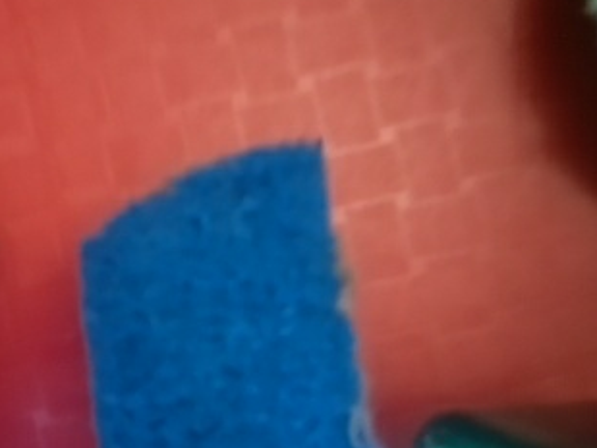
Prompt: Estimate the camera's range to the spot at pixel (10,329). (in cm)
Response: ~7.0 cm

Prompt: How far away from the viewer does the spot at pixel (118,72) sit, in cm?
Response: ~7.5 cm

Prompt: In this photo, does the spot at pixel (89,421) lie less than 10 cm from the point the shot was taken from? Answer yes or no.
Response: yes

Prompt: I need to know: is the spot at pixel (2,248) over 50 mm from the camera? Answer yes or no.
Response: yes

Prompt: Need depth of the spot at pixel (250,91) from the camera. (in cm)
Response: ~7.7 cm

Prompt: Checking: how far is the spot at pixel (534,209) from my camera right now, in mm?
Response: ~82 mm

